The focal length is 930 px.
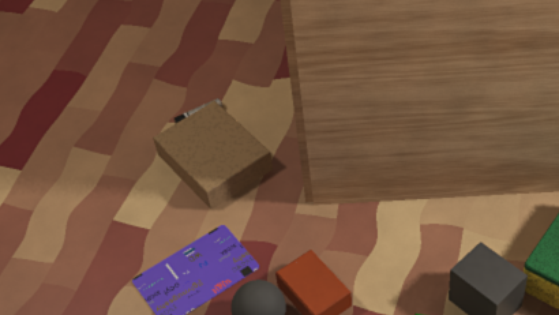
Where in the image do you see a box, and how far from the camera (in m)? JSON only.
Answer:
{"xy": [213, 154], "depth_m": 0.776}

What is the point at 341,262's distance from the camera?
72.2 cm

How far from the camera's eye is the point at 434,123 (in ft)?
2.247

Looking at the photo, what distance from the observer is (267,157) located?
2.543 ft

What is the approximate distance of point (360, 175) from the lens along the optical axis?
0.732 meters
